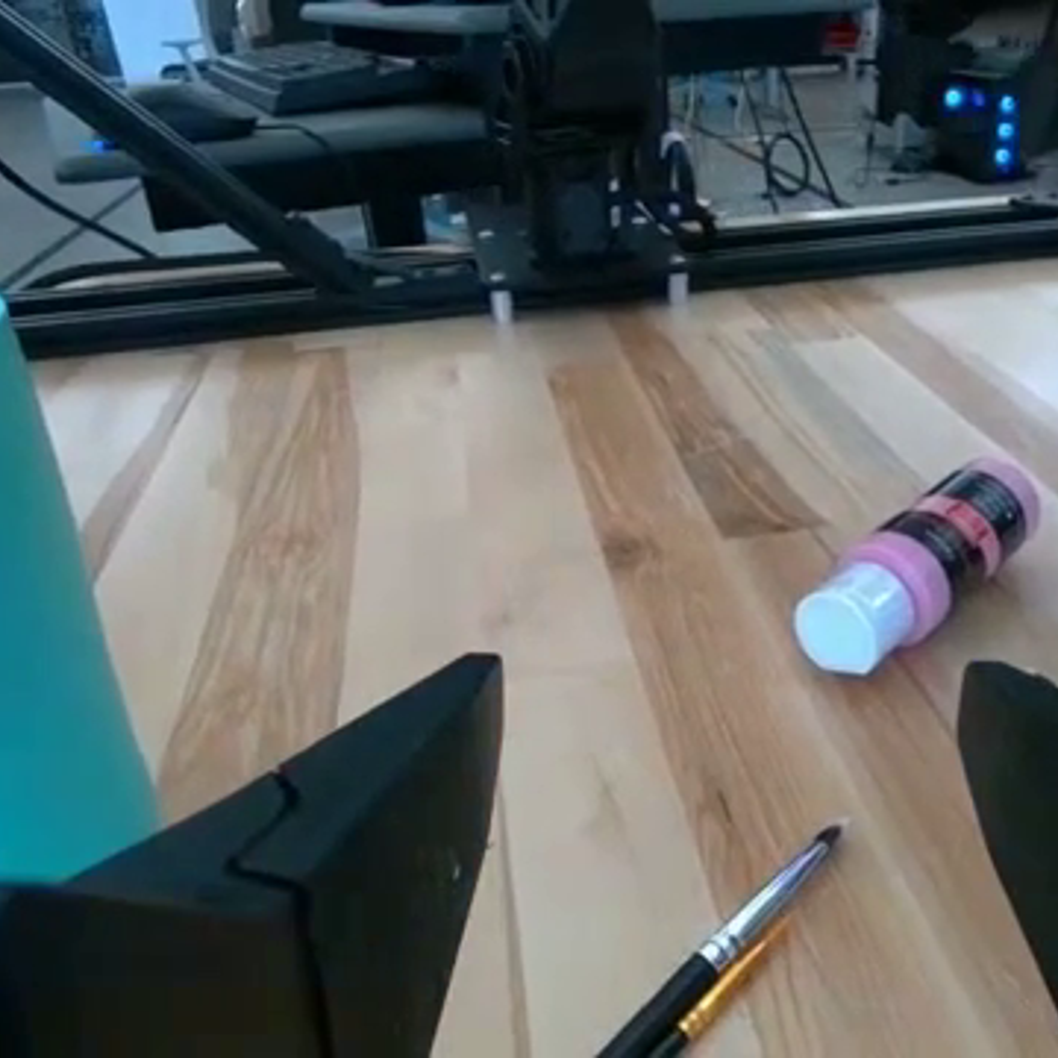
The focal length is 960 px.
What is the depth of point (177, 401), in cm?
47.7
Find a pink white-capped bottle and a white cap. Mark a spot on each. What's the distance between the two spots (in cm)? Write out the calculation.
Pink white-capped bottle: at (941, 548), depth: about 28.0 cm
White cap: at (856, 615), depth: about 26.4 cm
Gap in the image plane: about 3.4 cm
Depth gap = 28.0 - 26.4 = 1.6 cm
Distance = sqrt(gap in the image plane^2 + depth gap^2) = sqrt(3.4^2 + 1.6^2) = 3.8 cm
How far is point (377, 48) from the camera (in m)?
1.001
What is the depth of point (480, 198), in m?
0.876
